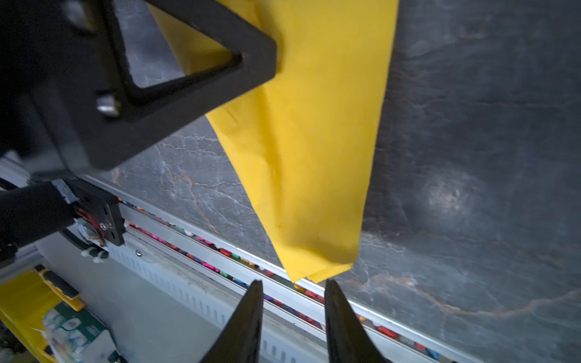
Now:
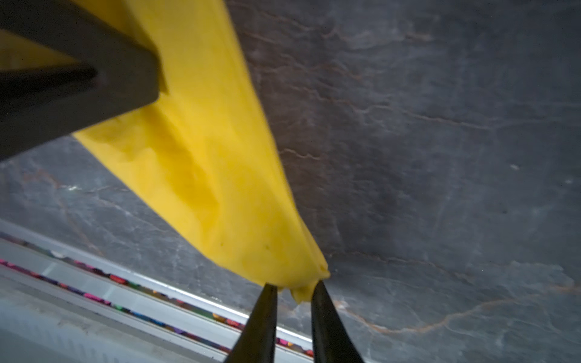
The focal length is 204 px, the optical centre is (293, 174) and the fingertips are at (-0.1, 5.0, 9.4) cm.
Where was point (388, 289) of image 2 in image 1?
[459, 268]
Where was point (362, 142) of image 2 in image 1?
[423, 132]
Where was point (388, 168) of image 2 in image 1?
[450, 152]
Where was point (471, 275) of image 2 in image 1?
[557, 256]
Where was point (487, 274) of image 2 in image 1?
[580, 257]
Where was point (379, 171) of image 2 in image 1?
[442, 156]
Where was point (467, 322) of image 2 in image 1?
[558, 311]
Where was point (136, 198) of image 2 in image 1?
[241, 189]
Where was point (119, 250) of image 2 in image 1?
[228, 229]
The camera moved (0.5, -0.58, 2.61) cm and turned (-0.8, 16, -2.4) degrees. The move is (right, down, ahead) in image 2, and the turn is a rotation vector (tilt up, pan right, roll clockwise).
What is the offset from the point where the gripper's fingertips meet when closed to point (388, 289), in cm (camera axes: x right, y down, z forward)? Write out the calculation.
Same point in image 1: (459, 268)
Lens distortion: small
Without the rotation = (459, 268) rotated by (0.8, -16, 2.4) degrees = (376, 255)
Parallax in y = 255 − 289 = -34 px
Pixels from centre = 255 − 174 = 81 px
Depth = (focal length × move down − pixels from centre × move ahead) ÷ parallax = (204 × (-0.58) − 81 × 2.61) ÷ (-34) = (-118.32 − 211.41) ÷ (-34) = -329.73 ÷ (-34) = 9.7 cm
Right of the camera ≈ 4.5 cm
Down from the camera ≈ 5.1 cm
From the fingertips = (right, down, depth) − fingertips = (4.5, 5.1, 9.7) − (-0.1, 5.0, 9.4) = (4.6, 0.1, 0.3) cm
If I closed now, would that point be between the fingertips? maybe
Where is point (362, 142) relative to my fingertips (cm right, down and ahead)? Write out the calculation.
Same point in image 1: (423, 132)
Lens distortion: small
Without the rotation = (423, 132) rotated by (0.8, -16, 2.4) degrees = (355, 138)
Parallax in x = 355 − 362 = -7 px, too small to triangulate
Depth ≈ 8.0 cm
Right of the camera = (x − centre x) × depth ÷ focal length = (362 − 293) × 8.0 ÷ 204 = 2.7 cm
Down from the camera = (y − centre y) × depth ÷ focal length = (142 − 174) × 8.0 ÷ 204 = -1.3 cm
From the fingertips = (right, down, depth) − fingertips = (2.7, -1.3, 8.0) − (-0.1, 5.0, 9.4) = (2.8, -6.3, -1.4) cm
If I closed now, would that point be between the fingertips? no
